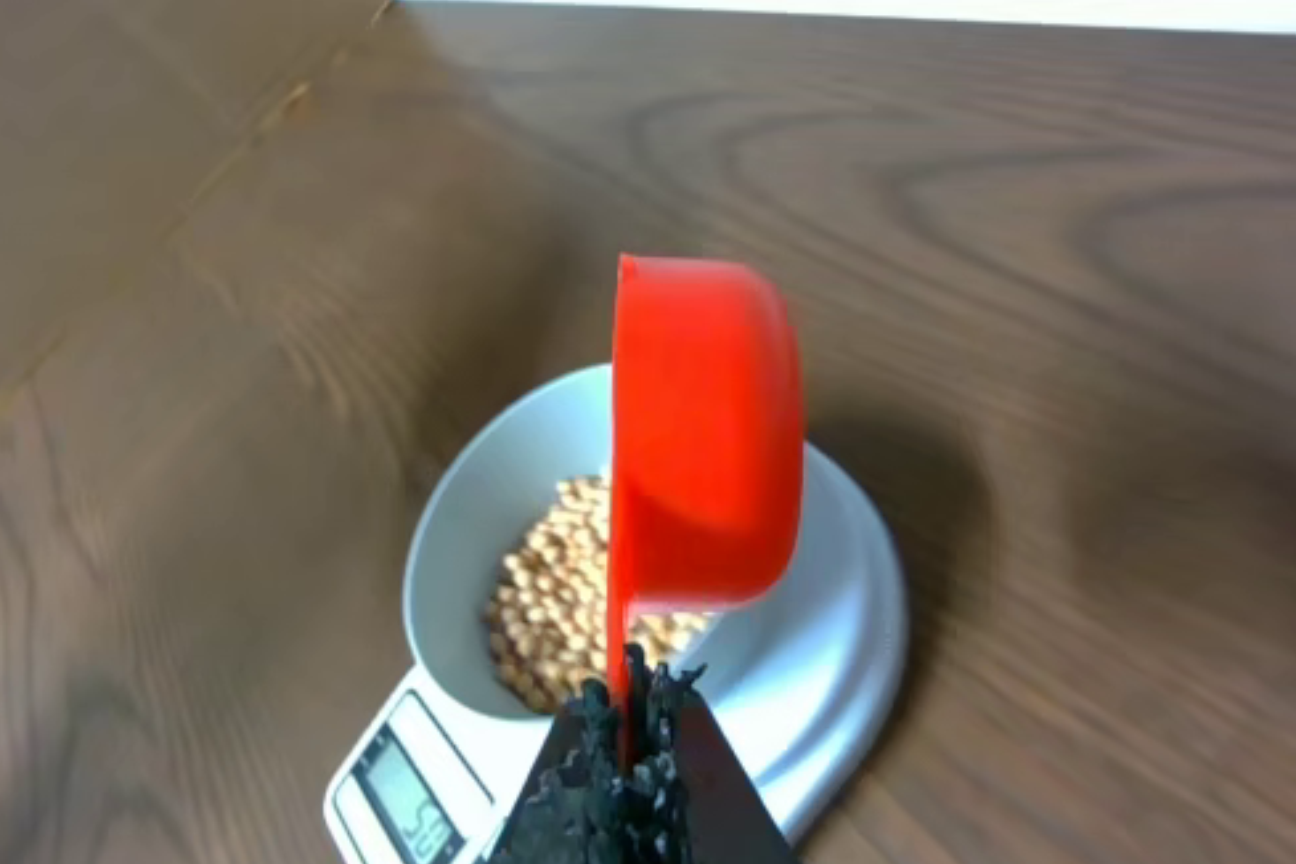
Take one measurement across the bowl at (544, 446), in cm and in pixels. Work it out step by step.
Actual size ≈ 10.5 cm
Opposite edges: (461, 703), (537, 391)
Size in pixels = √((537 − 461)² + (703 − 391)²) = 321 px
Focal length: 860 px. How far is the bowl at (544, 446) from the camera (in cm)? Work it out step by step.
Depth = focal length × actual size ÷ size in pixels = 860 × 10.5 ÷ 321 = 28.1 cm
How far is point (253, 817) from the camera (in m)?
0.37
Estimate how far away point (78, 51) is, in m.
0.77
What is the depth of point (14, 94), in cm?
76.0
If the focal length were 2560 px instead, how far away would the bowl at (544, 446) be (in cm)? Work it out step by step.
Depth = focal length × actual size ÷ size in pixels = 2560 × 10.5 ÷ 321 = 83.7 cm
